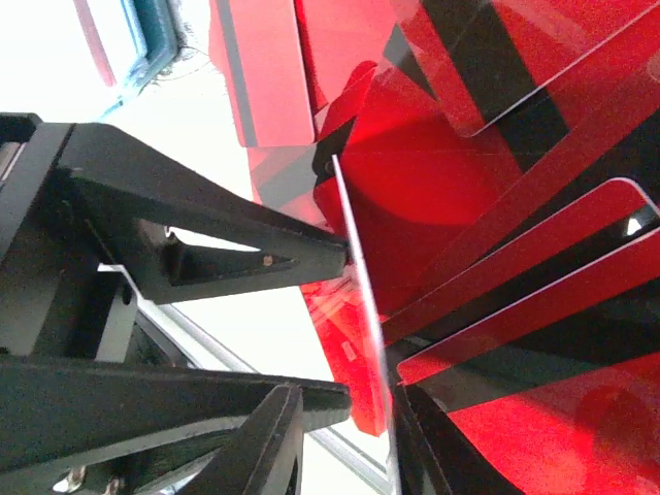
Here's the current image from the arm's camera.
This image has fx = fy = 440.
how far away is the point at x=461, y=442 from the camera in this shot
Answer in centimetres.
6.5 centimeters
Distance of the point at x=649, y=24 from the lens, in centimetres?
5.7 centimeters
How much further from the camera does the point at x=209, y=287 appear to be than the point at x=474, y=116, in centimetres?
6.7 centimeters
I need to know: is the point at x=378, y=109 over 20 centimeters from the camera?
nope
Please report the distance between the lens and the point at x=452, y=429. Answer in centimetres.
7.0 centimeters
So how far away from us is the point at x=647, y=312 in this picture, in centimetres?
6.8 centimeters
